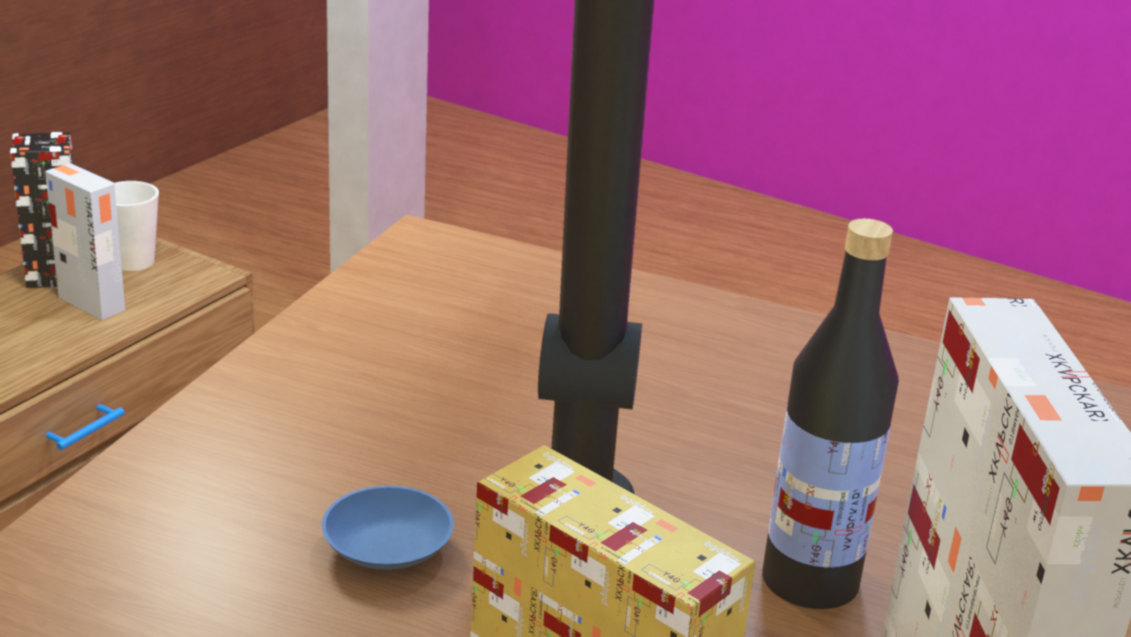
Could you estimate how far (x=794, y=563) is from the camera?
3.834 feet

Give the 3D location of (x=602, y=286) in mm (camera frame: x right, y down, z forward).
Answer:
(26, -23, 1113)

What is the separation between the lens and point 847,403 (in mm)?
1094

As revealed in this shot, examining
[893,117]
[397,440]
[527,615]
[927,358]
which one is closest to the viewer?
[527,615]

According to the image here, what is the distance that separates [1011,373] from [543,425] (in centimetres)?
54.9

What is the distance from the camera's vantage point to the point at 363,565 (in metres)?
1.170

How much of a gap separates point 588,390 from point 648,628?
31.5cm

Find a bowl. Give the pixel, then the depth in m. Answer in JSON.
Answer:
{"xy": [387, 526], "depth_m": 1.232}

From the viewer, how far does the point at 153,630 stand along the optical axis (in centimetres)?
111.4

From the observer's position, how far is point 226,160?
4.123m

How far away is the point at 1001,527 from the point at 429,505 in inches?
19.40

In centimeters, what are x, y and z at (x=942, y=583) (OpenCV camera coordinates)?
(24.2, 17.0, 100.3)

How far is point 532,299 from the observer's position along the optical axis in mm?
1592

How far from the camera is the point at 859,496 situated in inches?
44.73

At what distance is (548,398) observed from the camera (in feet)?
3.869

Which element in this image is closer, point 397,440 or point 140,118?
point 397,440

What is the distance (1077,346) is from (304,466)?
101.99 inches

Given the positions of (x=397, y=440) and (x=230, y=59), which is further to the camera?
(x=230, y=59)
